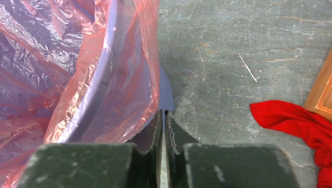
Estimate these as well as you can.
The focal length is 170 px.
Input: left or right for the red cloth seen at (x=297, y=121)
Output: Right.
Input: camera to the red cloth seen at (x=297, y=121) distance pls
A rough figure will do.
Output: 0.27 m.
